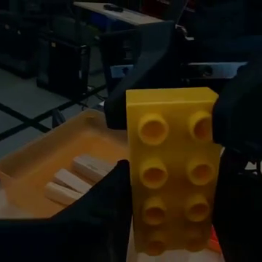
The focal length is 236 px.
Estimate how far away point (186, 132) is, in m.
0.077
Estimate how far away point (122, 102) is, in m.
0.084
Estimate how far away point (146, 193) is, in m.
0.085
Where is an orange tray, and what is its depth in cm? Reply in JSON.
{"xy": [25, 164], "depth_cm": 41.4}
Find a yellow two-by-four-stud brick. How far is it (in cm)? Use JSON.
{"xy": [172, 167], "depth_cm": 8.1}
